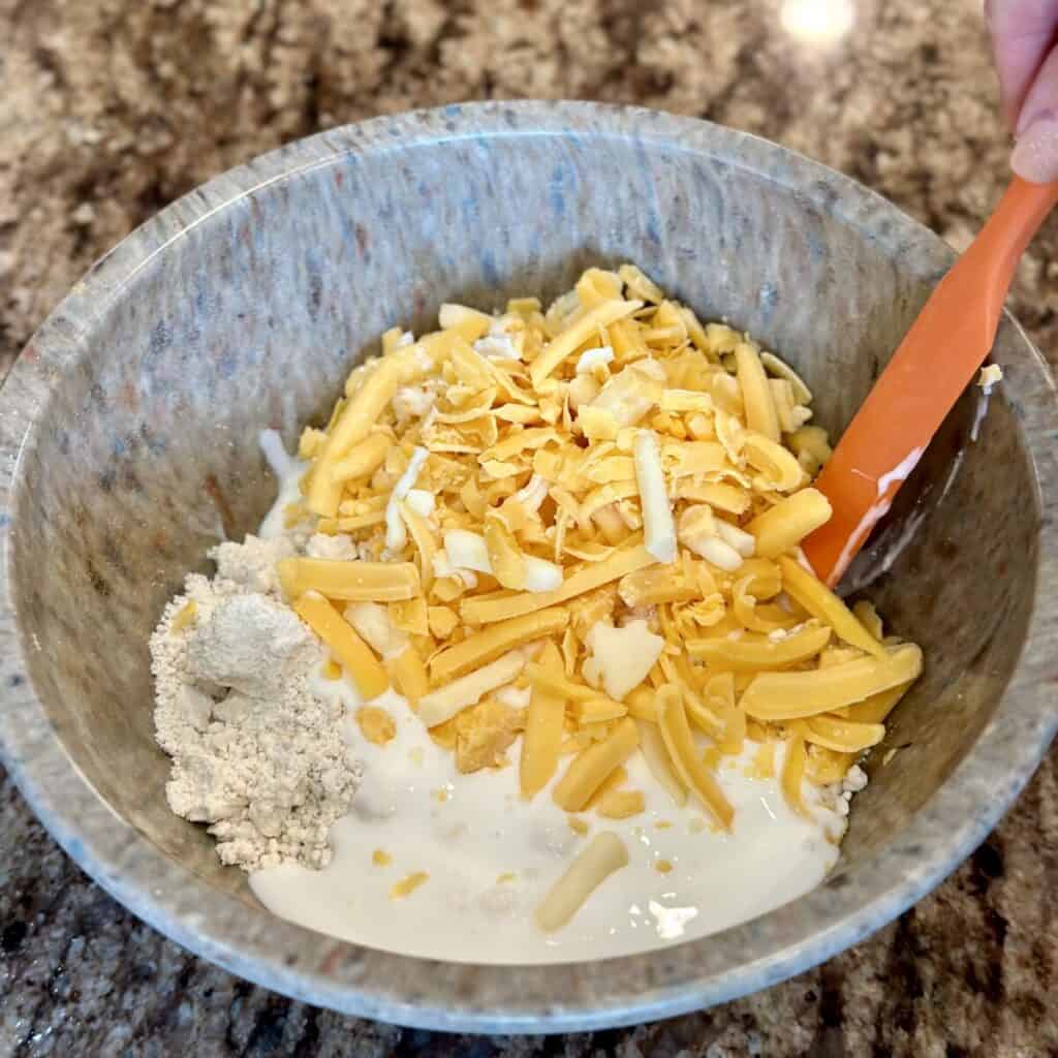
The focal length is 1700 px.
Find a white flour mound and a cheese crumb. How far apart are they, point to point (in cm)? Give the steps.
White flour mound: at (249, 716), depth ≈ 38.7 cm
Cheese crumb: at (622, 655), depth ≈ 38.2 cm
Difference across the image ≈ 8.6 cm
Depth difference = 38.7 − 38.2 = 0.5 cm
Total distance = √(difference across the image² + depth difference²) = √(8.6² + 0.5²) = 8.6 cm
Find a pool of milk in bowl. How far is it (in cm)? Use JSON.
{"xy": [533, 850], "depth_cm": 37.4}
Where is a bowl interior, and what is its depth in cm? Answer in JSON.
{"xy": [477, 248], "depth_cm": 45.3}
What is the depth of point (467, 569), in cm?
39.6
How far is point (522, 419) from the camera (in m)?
0.413
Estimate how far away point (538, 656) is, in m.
0.394
